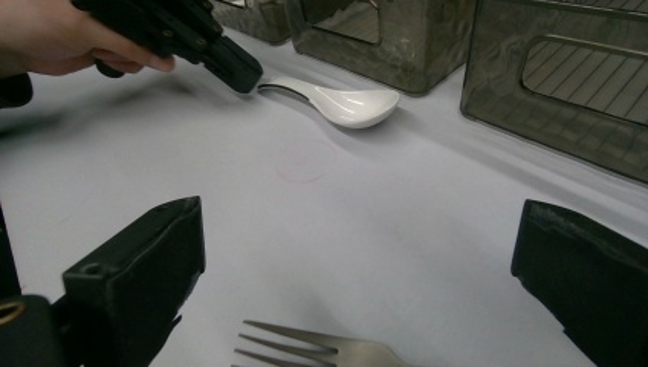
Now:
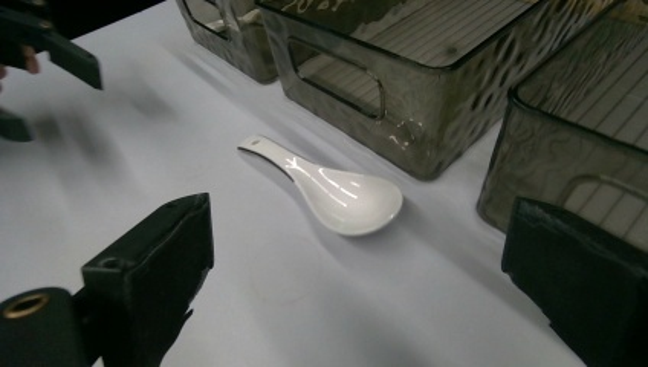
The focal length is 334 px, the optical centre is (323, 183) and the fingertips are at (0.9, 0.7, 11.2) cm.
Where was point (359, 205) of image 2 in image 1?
[364, 110]
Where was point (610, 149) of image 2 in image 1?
[548, 7]
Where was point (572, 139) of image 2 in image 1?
[521, 9]
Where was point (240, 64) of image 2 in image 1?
[255, 30]
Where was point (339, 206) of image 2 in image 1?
[347, 113]
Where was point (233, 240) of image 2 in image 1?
[259, 147]
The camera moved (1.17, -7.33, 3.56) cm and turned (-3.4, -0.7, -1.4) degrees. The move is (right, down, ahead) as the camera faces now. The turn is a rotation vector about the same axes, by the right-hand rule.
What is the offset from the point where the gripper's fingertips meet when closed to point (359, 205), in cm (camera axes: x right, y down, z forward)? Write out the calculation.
In image 1: (364, 110)
Lens distortion: small
With the camera's turn undone = (364, 110) rotated by (3.4, 0.7, 1.4) degrees = (371, 90)
Parallax in y = 90 − 205 = -115 px
Pixels from centre = 90 − 183 = -93 px
Depth = (focal length × move down − pixels from centre × move ahead) ÷ parallax = (334 × (-7.33) − (-93) × 3.56) ÷ (-115) = (-2448.22 − (-331.08)) ÷ (-115) = -2117.14 ÷ (-115) = 18.4 cm
Right of the camera = (x − centre x) × depth ÷ focal length = (359 − 323) × 18.4 ÷ 334 = 2.0 cm
Down from the camera = (y − centre y) × depth ÷ focal length = (205 − 183) × 18.4 ÷ 334 = 1.2 cm
From the fingertips = (right, down, depth) − fingertips = (2.0, 1.2, 18.4) − (0.9, 0.7, 11.2) = (1.1, 0.5, 7.2) cm
Is that point where the fingertips would close? no
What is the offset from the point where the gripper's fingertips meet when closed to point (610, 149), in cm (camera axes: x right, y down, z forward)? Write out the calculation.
In image 1: (548, 7)
Lens distortion: small
With the camera's turn undone = (548, 7) rotated by (3.4, 0.7, 1.4) degrees = (566, -15)
Parallax in y = -15 − 149 = -164 px
Pixels from centre = -15 − 183 = -198 px
Depth = (focal length × move down − pixels from centre × move ahead) ÷ parallax = (334 × (-7.33) − (-198) × 3.56) ÷ (-164) = (-2448.22 − (-704.88)) ÷ (-164) = -1743.34 ÷ (-164) = 10.6 cm
Right of the camera = (x − centre x) × depth ÷ focal length = (610 − 323) × 10.6 ÷ 334 = 9.1 cm
Down from the camera = (y − centre y) × depth ÷ focal length = (149 − 183) × 10.6 ÷ 334 = -1.1 cm
From the fingertips = (right, down, depth) − fingertips = (9.1, -1.1, 10.6) − (0.9, 0.7, 11.2) = (8.2, -1.8, -0.6) cm
Is that point where the fingertips would close? no
